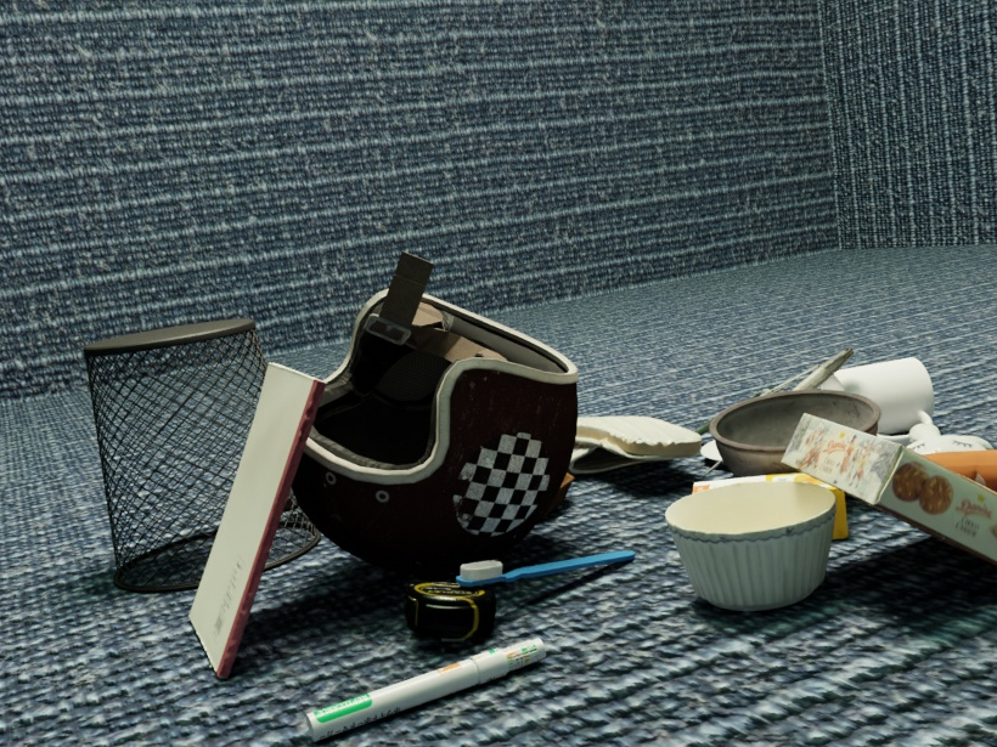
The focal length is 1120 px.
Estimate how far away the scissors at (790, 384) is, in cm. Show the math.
Opposite edges: (704, 459), (848, 347)
True size across the line of sight ≈ 17.9 cm
Apparent size = √((848 - 704)² + (459 - 347)²) = 182 px
Depth = focal length × true size / apparent size = 1120 × 17.9 / 182 = 110.2 cm
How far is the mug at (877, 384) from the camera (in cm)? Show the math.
Opposite edges: (820, 386), (932, 386)
True size across the line of sight ≈ 11.3 cm
Apparent size = 932 - 820 = 112 px
Depth = focal length × true size / apparent size = 1120 × 11.3 / 112 = 113.0 cm
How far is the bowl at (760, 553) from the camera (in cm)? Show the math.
Opposite edges: (664, 517), (835, 517)
True size across the line of sight ≈ 11.5 cm
Apparent size = 835 - 664 = 171 px
Depth = focal length × true size / apparent size = 1120 × 11.5 / 171 = 75.3 cm
